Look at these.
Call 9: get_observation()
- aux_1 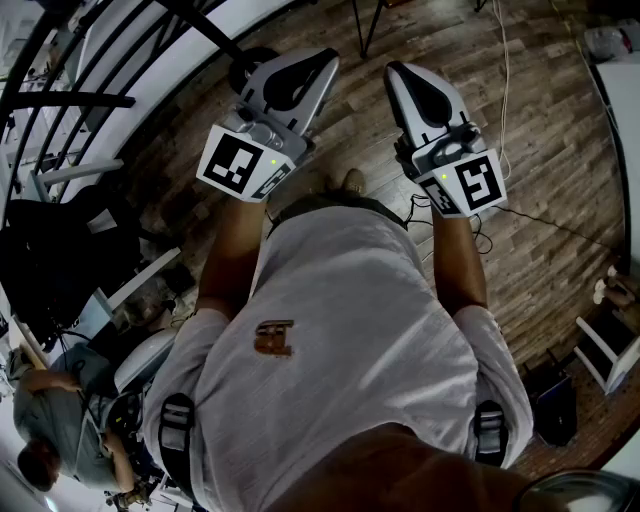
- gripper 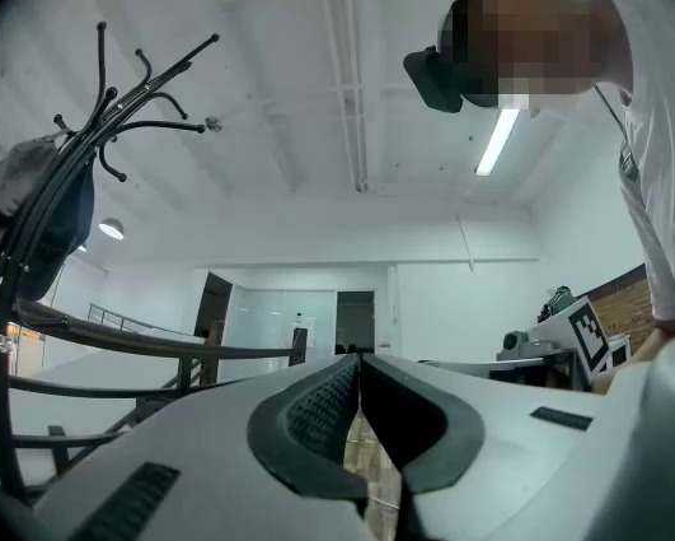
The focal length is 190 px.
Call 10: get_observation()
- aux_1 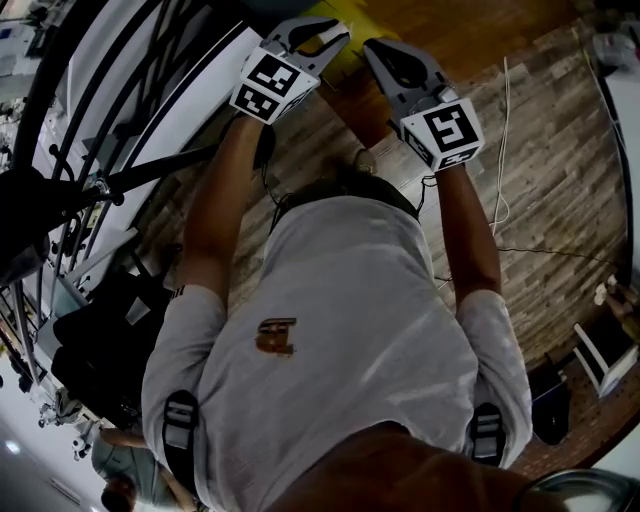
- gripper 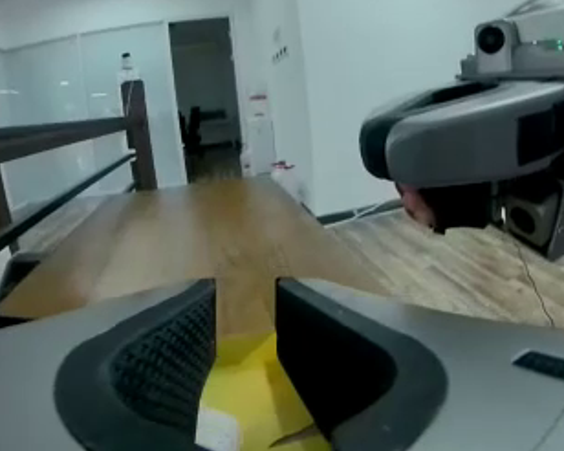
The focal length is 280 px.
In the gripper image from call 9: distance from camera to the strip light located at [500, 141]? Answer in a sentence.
Seen from the camera, the strip light located at [500, 141] lies at a depth of 148 cm.
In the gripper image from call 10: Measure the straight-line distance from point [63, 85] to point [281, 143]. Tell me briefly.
The distance from point [63, 85] to point [281, 143] is 325 cm.
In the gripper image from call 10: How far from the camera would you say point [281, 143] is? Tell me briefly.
Along the camera's viewing axis, point [281, 143] is 305 cm out.
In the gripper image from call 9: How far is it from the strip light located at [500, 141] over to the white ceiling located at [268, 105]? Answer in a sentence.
The white ceiling located at [268, 105] lies at a distance from the strip light located at [500, 141] of about 302 cm.
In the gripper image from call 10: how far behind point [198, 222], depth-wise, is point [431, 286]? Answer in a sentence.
Along the viewing axis, point [431, 286] lies beyond point [198, 222] by 99 cm.
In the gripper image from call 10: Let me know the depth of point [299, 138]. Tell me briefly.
The camera is separated from point [299, 138] by 247 cm.
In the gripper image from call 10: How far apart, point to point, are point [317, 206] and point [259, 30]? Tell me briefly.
distance from point [317, 206] to point [259, 30] is roughly 237 cm
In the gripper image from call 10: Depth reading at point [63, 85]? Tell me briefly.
The z-distance from the camera to point [63, 85] is 284 cm.
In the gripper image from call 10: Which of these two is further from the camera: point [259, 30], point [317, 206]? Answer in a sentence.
Of point [259, 30] and point [317, 206], the one farther from the camera is point [259, 30].
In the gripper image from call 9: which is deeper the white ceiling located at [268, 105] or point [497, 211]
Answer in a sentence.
Of the white ceiling located at [268, 105] and point [497, 211], the more distant from the viewpoint is point [497, 211].
